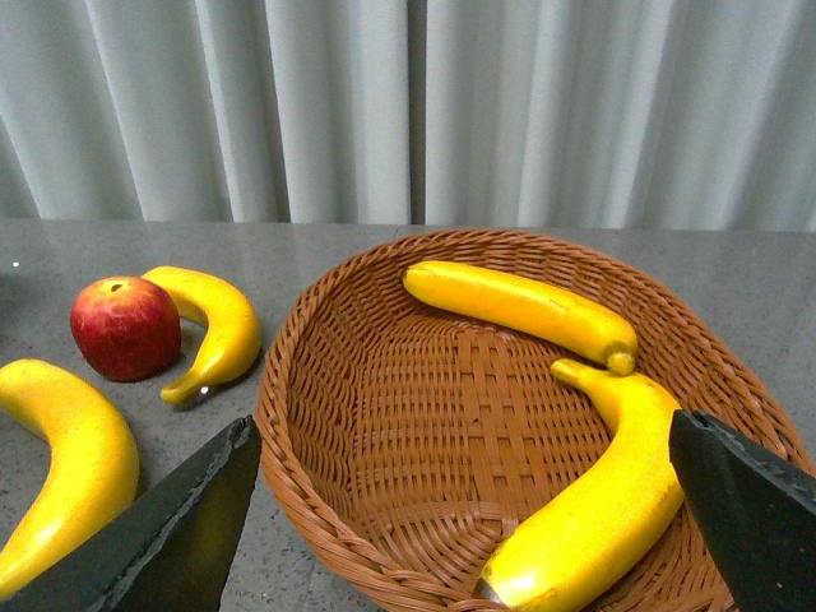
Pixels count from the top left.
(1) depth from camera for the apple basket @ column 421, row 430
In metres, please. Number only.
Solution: 0.30
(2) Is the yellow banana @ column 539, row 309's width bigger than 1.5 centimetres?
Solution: Yes
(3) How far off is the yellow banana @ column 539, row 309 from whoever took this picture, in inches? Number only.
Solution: 14
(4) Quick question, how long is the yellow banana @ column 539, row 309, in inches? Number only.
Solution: 7
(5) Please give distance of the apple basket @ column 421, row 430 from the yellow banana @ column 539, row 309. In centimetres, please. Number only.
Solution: 13
